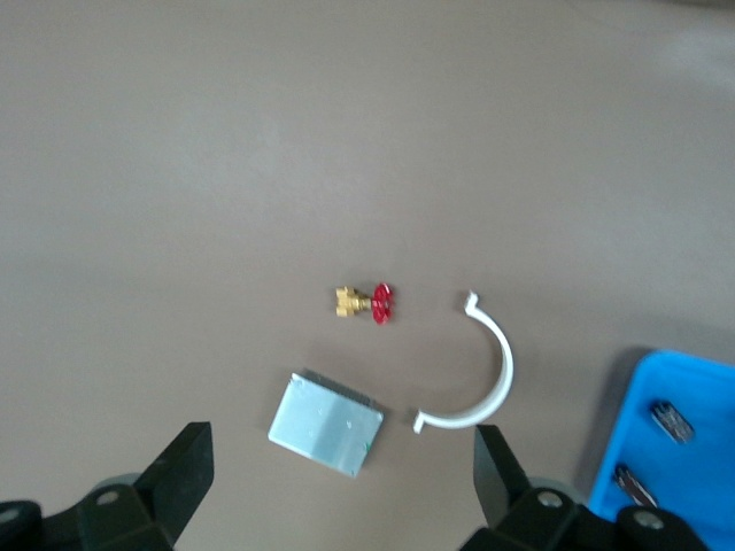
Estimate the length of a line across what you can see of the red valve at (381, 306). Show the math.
True size ≈ 5.2 cm
Endpoints: (381, 282), (381, 324)
Size in the image = 324 - 282 = 42 px
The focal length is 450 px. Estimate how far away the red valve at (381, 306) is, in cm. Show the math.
Distance from the camera = focal length * true size / size in the image = 450 * 5.2 / 42 = 55.7 cm
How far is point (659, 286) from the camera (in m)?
0.564
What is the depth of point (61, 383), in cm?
65.2
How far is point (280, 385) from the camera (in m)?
0.624
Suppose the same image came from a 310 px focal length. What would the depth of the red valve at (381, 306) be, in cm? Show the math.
Distance from the camera = focal length * true size / size in the image = 310 * 5.2 / 42 = 38.4 cm
